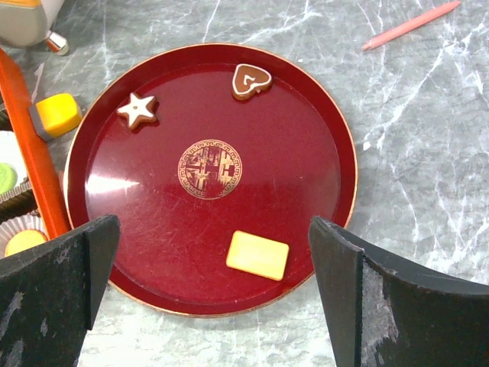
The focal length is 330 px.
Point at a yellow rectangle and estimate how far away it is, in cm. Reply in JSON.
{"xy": [257, 256], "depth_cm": 32.0}
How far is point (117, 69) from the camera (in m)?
0.421
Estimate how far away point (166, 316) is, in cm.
31.9
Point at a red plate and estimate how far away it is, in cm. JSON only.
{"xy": [273, 139], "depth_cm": 37.0}
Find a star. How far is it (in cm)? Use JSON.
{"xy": [135, 111], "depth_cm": 38.2}
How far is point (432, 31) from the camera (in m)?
0.411
